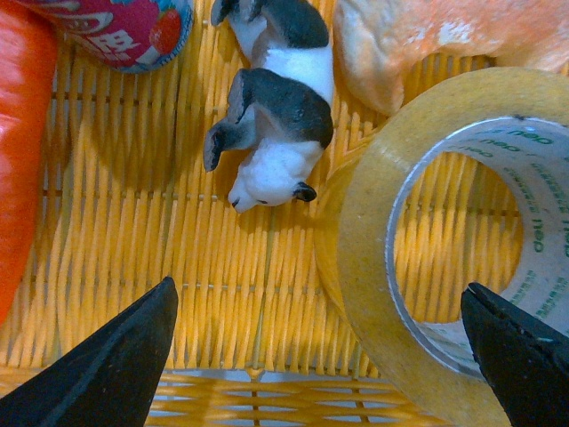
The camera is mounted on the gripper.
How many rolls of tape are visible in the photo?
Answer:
There is one roll of tape visible in the photo.
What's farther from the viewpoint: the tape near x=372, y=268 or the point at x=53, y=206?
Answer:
the point at x=53, y=206
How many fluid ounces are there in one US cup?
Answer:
There are eight US fluid ounces in one US cup.
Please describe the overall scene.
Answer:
A roll of clear tape and a small black-and-white animal figurine rest on a ribbed yellow surface. A smooth red object, a red and blue object and a pale orange object are partly visible around the edges. Dark gripper fingers appear at the bottom corners.
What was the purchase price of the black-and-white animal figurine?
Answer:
The purchase price of the figurine cannot be determined from the photo.
